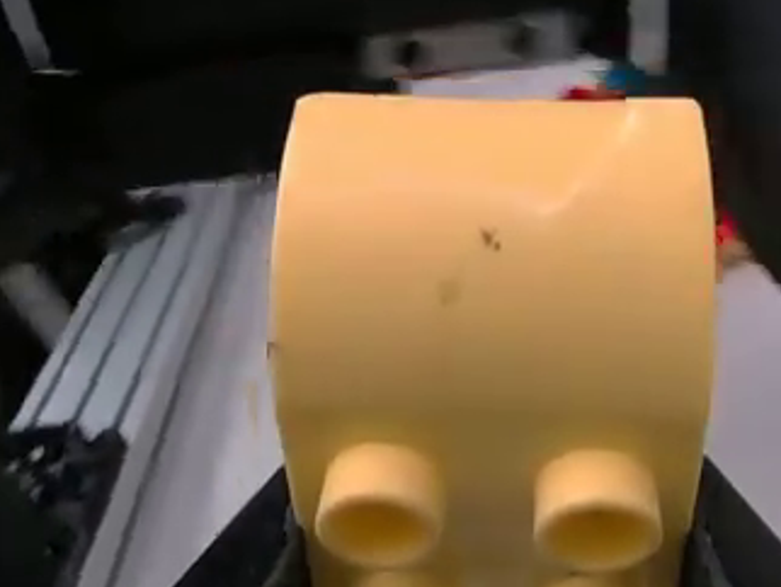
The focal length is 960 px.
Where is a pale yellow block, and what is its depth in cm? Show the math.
Pixel: (493, 282)
Edge pixels: (274, 388), (708, 395)
Size in pixels = sqrt((708 - 274)**2 + (395 - 388)**2) = 434 px
Real size ~ 3.2 cm
Distance = focal length * real size / size in pixels = 960 * 3.2 / 434 = 7.1 cm
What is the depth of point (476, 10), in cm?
15.5
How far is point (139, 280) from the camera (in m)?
0.821
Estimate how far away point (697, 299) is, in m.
0.069
